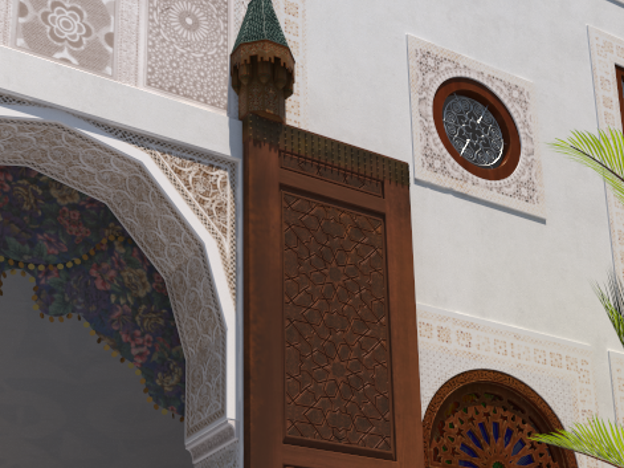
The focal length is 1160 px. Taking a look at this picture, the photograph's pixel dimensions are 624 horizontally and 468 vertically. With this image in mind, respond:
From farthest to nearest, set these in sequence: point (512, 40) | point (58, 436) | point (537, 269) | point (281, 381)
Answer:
1. point (58, 436)
2. point (512, 40)
3. point (537, 269)
4. point (281, 381)

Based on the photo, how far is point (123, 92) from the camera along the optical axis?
3.34m

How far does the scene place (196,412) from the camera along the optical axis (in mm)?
3257

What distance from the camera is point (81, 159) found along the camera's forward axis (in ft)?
10.9

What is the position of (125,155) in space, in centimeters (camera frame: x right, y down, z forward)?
(-51, -21, 327)

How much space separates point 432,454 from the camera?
11.3 feet

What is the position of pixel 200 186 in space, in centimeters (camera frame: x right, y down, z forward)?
(-32, -13, 336)

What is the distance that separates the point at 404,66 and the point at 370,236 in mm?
748

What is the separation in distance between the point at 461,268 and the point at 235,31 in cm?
102

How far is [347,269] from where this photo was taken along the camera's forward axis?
11.3 ft

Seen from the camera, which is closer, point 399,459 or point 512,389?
point 399,459

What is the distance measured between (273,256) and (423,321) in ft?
1.89

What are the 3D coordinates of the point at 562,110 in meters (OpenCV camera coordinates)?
(0.92, -0.44, 4.39)

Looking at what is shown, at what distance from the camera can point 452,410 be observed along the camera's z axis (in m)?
3.56

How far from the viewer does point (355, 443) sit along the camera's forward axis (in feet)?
10.5

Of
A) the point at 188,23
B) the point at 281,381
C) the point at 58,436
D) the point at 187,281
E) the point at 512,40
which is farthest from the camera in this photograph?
the point at 58,436

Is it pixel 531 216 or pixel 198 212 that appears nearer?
pixel 198 212

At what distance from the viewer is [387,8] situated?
13.4ft

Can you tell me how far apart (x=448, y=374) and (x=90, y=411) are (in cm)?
239

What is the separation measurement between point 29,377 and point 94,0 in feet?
7.87

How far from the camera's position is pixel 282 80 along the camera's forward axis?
3547 mm

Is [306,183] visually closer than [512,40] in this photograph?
Yes

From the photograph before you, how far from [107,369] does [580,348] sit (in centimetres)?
251
